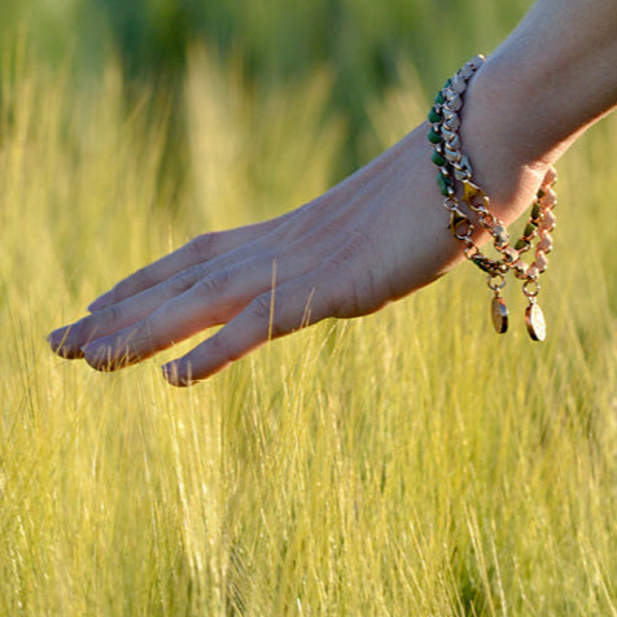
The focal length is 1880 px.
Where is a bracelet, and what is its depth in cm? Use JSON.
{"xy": [482, 215], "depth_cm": 70.5}
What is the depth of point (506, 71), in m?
0.70
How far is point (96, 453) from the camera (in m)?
0.69
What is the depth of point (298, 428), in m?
0.69
